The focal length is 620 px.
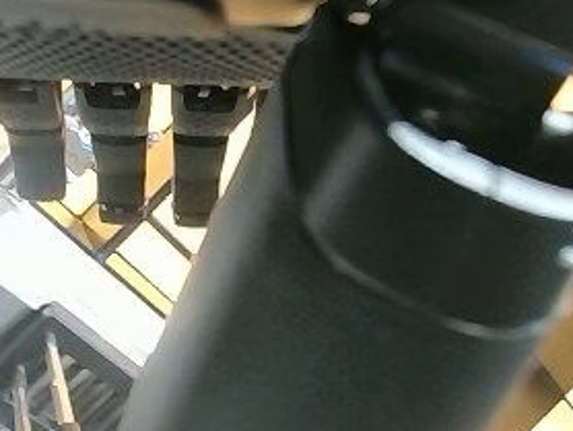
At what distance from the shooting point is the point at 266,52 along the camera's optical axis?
0.244ft

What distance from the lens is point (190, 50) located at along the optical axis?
0.246ft

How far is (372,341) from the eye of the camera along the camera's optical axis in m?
0.062

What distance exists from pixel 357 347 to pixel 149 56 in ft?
0.141

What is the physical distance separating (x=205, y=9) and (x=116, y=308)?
490mm

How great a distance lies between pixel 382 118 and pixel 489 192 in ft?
0.036

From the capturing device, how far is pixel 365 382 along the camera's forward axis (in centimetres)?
6.3

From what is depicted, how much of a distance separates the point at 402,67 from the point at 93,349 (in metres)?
0.457

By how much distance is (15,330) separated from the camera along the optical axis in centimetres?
44.9

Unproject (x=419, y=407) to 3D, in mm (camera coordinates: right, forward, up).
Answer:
(13, 64, -19)

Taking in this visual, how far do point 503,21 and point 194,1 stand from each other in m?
0.028

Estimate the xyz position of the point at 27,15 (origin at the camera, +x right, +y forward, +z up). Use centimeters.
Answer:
(-2.7, 6.5, 2.1)

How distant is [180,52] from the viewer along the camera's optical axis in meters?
0.076

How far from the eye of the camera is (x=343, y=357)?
6.3 centimetres

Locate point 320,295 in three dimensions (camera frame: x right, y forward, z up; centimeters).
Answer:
(0.3, 6.1, -0.8)

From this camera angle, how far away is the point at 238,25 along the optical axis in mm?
68

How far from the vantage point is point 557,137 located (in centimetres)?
6.3
